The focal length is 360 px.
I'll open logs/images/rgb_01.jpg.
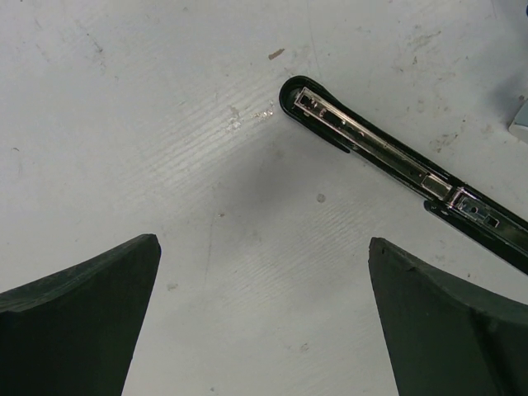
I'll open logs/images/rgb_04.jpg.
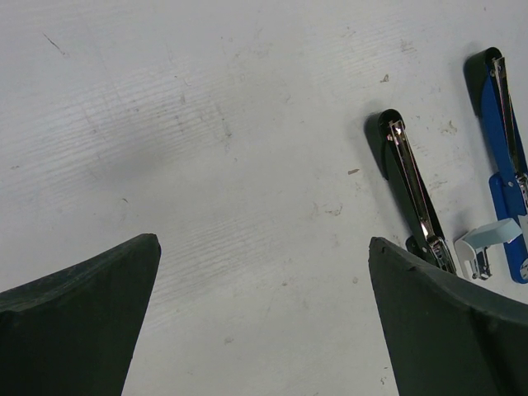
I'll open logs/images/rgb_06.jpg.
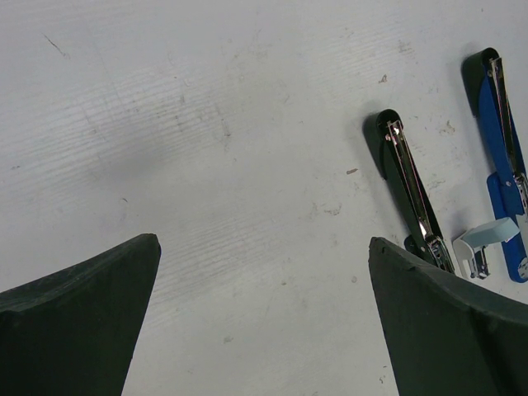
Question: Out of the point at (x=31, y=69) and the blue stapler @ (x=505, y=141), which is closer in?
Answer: the point at (x=31, y=69)

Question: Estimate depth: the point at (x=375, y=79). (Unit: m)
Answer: 0.335 m

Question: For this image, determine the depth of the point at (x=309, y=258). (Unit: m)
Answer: 0.340 m

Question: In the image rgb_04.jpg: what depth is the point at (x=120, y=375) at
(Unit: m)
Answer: 0.116 m

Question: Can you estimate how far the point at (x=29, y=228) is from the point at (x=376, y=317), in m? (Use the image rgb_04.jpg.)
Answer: 0.327 m

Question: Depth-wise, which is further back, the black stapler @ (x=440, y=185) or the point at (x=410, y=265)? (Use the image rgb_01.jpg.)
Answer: the black stapler @ (x=440, y=185)

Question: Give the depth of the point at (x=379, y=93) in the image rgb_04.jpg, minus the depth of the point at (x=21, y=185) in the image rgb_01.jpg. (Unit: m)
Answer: 0.063 m

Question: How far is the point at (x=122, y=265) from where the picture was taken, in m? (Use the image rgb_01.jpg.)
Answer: 0.116 m

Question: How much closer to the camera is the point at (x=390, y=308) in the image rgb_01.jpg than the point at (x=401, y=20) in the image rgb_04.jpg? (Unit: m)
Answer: 0.212 m

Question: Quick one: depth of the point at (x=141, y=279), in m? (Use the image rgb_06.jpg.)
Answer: 0.132 m

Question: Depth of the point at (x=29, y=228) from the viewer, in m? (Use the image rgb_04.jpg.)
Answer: 0.259 m

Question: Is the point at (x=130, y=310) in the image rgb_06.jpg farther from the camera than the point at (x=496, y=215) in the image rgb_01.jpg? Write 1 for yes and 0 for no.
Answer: 0

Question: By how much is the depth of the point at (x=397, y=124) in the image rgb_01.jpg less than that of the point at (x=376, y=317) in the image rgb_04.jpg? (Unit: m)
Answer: 0.110 m

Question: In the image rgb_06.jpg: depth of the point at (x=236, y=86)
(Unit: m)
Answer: 0.295 m

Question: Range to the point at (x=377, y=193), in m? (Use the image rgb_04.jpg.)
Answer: 0.351 m

